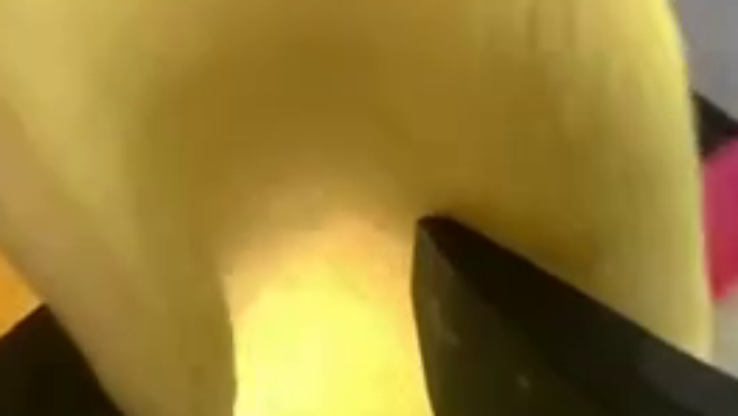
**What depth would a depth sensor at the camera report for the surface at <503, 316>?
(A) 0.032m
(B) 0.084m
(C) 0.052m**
B

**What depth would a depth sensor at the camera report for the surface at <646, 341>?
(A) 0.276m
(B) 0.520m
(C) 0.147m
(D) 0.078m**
D

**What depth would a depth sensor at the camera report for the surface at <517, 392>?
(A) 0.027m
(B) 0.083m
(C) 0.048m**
B

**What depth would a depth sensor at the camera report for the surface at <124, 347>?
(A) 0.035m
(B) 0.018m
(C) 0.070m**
C

